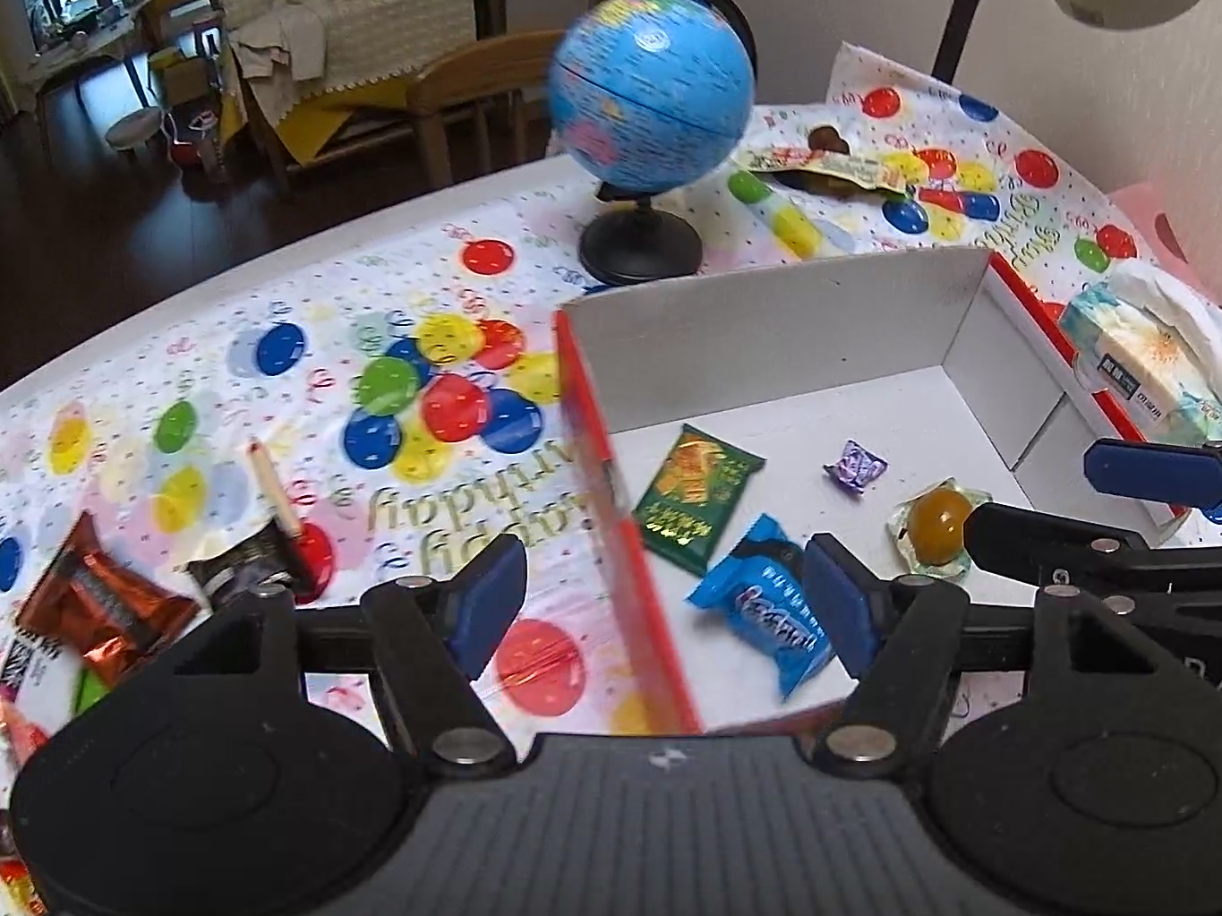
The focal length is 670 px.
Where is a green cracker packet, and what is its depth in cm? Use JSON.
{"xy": [684, 511], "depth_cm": 35.9}
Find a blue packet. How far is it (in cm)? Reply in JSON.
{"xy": [754, 588], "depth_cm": 29.9}
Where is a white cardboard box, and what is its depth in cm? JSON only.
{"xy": [933, 358], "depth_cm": 45.8}
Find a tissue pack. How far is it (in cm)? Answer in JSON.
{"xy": [1132, 354], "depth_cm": 39.6}
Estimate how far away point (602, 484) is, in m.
0.289
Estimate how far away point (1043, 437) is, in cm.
37.1
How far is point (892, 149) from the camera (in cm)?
64.1
